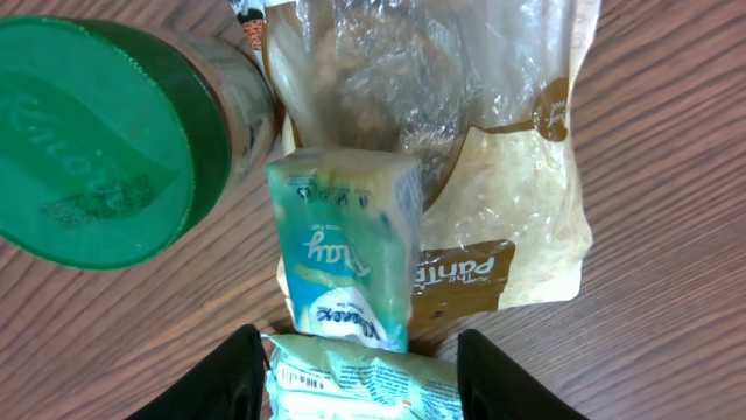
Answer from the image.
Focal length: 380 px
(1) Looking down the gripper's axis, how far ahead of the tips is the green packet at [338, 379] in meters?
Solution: 0.073 metres
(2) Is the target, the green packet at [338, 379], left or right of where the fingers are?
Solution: left
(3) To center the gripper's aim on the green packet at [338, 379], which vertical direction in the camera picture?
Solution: down
